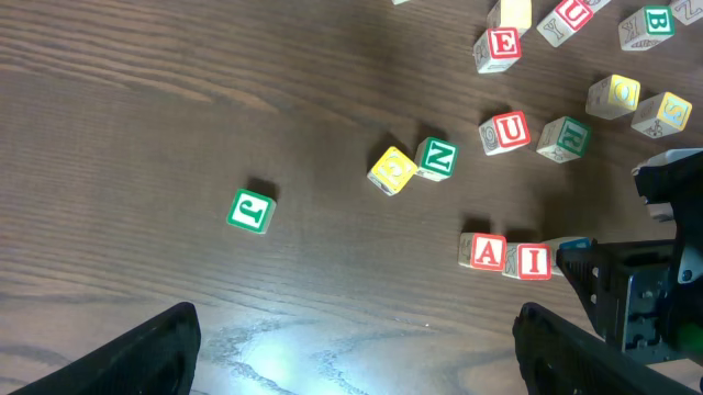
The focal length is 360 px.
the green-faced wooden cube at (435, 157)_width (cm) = 3.3
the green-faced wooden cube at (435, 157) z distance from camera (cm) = 31.0
